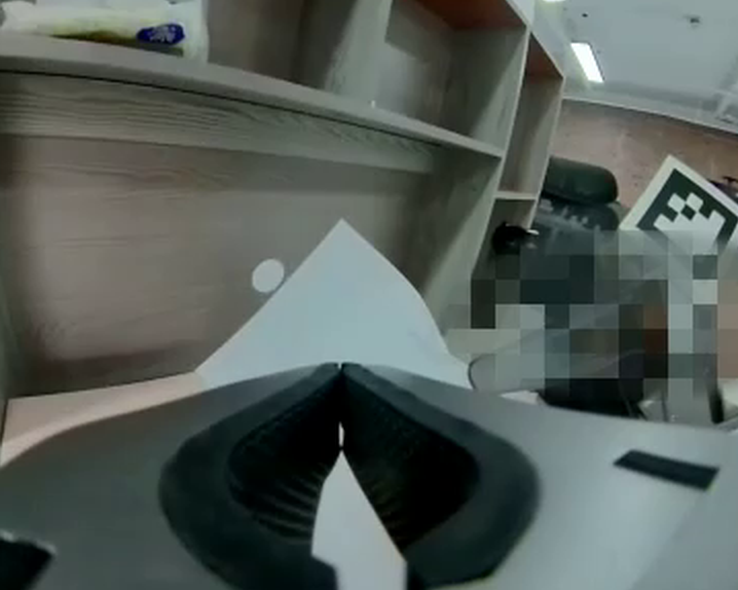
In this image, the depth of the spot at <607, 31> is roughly 201.9 cm.
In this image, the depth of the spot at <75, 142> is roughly 17.9 cm.
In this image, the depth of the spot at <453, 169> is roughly 49.5 cm.
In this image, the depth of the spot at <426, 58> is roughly 39.8 cm.
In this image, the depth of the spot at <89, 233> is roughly 22.8 cm.
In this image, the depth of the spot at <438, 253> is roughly 55.9 cm.
